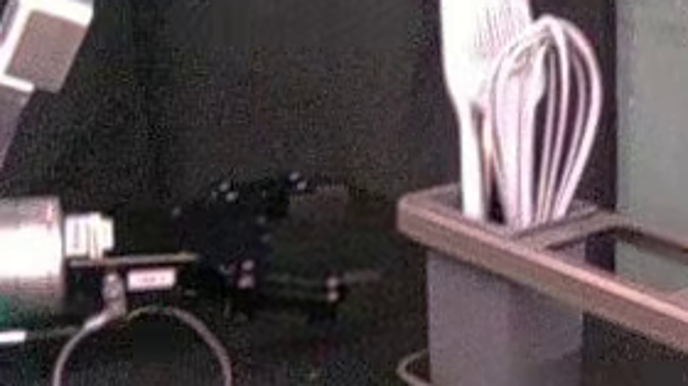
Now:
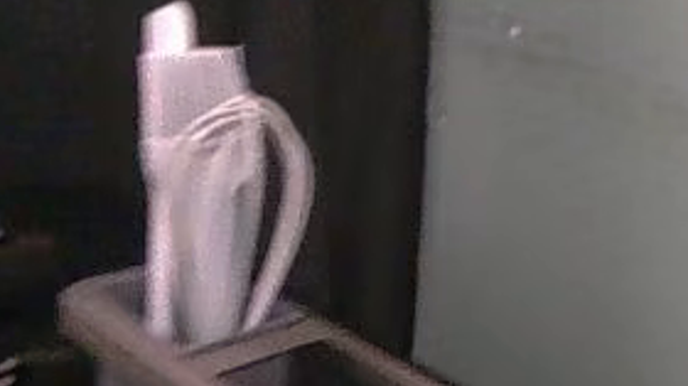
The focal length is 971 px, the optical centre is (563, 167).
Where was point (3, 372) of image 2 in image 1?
[331, 288]
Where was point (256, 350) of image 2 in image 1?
[570, 232]
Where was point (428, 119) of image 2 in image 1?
[617, 100]
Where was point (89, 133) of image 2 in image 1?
[322, 129]
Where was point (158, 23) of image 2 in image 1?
out of view
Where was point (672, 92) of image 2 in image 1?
out of view
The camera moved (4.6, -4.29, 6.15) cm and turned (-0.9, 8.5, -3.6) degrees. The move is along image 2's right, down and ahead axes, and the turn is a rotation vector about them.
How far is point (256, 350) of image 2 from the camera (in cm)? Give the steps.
Same point in image 1: (570, 232)
Lens distortion: small
With the camera's turn undone = (570, 232) rotated by (0.9, -8.5, 3.6) degrees = (422, 213)
Parallax in x = 422 - 256 = 166 px
Pixels from centre = 422 - 563 = -141 px
Depth = (focal length * move right - pixels from centre * move ahead) / parallax = (971 * 4.6 - (-141) * 6.15) / 166 = (4466.6 - (-867.15)) / 166 = 5333.75 / 166 = 32.1 cm
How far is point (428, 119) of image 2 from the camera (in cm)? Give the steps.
Same point in image 1: (617, 100)
Lens distortion: small
With the camera's turn undone = (617, 100) rotated by (0.9, -8.5, 3.6) degrees = (477, 83)
Parallax in x = 477 - 428 = 49 px
Pixels from centre = 477 - 563 = -86 px
Depth = (focal length * move right - pixels from centre * move ahead) / parallax = (971 * 4.6 - (-86) * 6.15) / 49 = (4466.6 - (-528.9)) / 49 = 4995.5 / 49 = 101.9 cm
